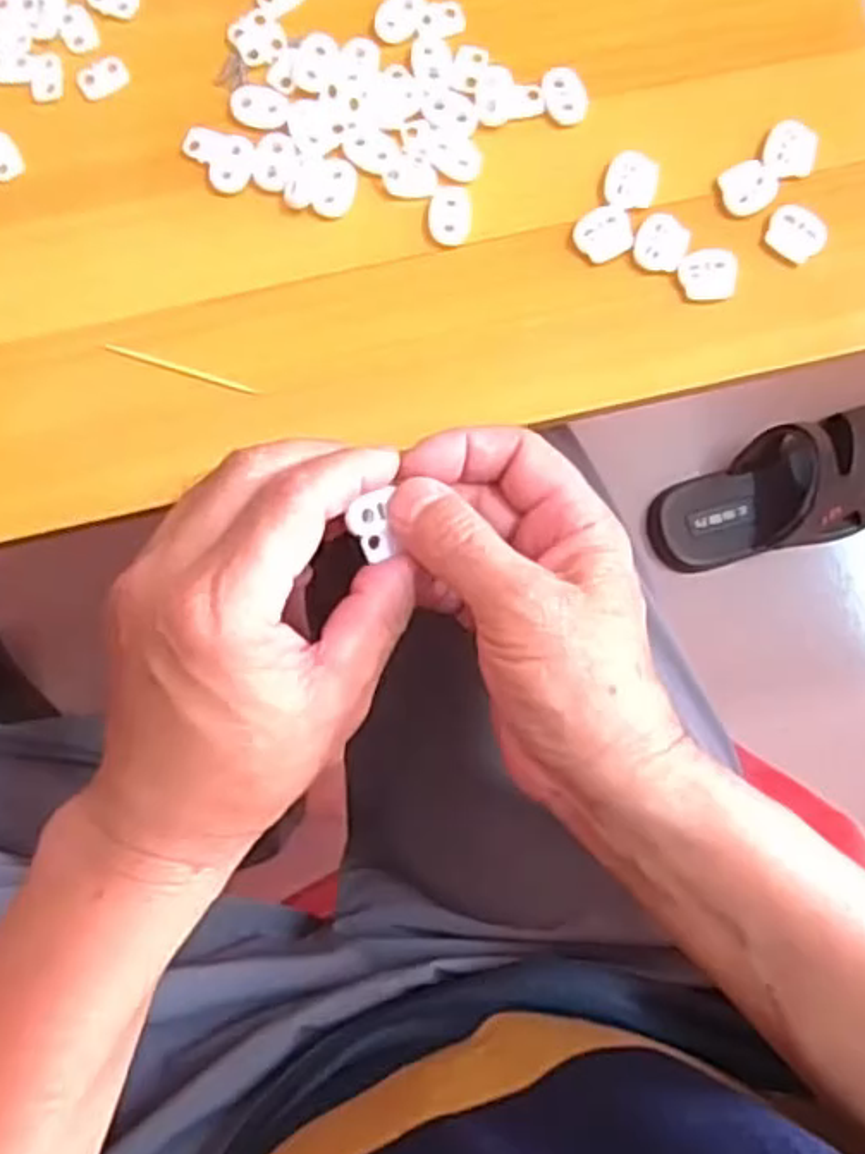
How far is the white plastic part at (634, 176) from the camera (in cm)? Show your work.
Endpoints: (629, 150), (629, 210)
Real span ≈ 2.4 cm
Span in the image = 210 - 150 = 60 px
Focal length ≈ 970 px
Distance from the camera = focal length · real span / span in the image = 970 · 2.4 / 60 = 38.8 cm
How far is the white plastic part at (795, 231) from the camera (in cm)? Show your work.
Endpoints: (763, 235), (828, 235)
Real span ≈ 2.5 cm
Span in the image = 828 - 763 = 65 px
Distance from the camera = focal length · real span / span in the image = 970 · 2.5 / 65 = 37.3 cm
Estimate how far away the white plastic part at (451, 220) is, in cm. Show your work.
Endpoints: (449, 186), (449, 248)
Real span ≈ 2.4 cm
Span in the image = 248 - 186 = 62 px
Distance from the camera = focal length · real span / span in the image = 970 · 2.4 / 62 = 37.5 cm
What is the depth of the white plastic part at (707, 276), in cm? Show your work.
Endpoints: (676, 276), (738, 276)
Real span ≈ 2.4 cm
Span in the image = 738 - 676 = 62 px
Distance from the camera = focal length · real span / span in the image = 970 · 2.4 / 62 = 37.5 cm
